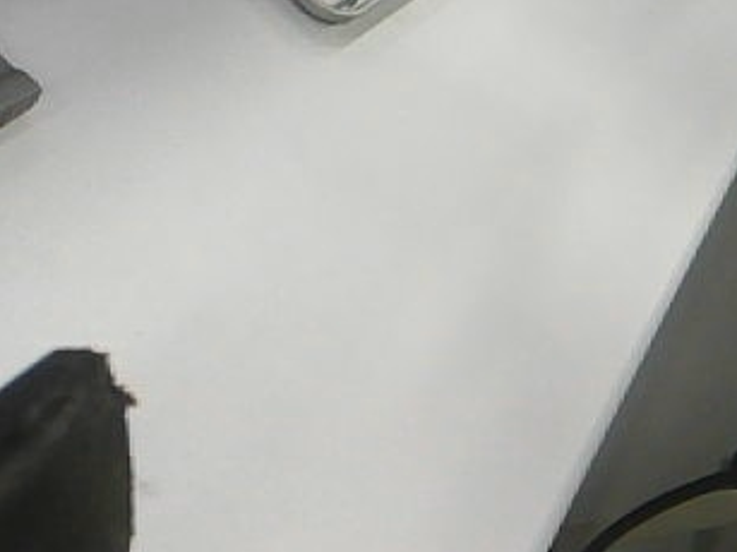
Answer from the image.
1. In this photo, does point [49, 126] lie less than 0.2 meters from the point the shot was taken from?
Nope
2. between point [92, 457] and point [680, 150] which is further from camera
Point [680, 150]
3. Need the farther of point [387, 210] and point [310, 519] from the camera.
Point [387, 210]
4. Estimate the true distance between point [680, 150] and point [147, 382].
0.336 meters
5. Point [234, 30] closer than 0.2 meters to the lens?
Nope
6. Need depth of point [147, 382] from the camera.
0.345 meters
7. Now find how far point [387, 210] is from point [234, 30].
0.089 meters
